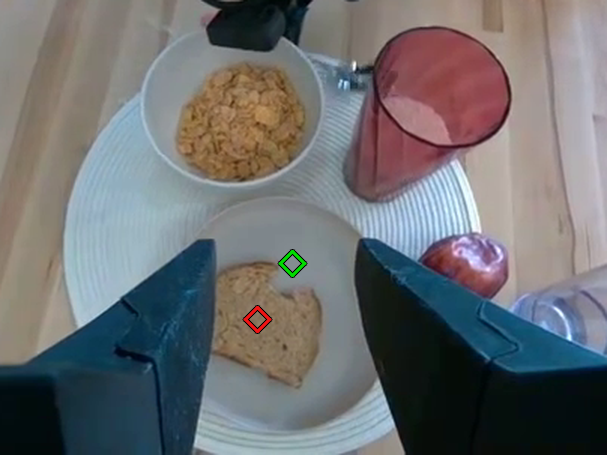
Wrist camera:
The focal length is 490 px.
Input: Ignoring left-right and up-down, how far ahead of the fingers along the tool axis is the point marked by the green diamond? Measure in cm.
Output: 27.8
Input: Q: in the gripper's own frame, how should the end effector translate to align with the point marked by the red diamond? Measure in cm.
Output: left: 0.8, down: 18.7
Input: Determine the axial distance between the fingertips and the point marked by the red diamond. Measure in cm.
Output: 23.9
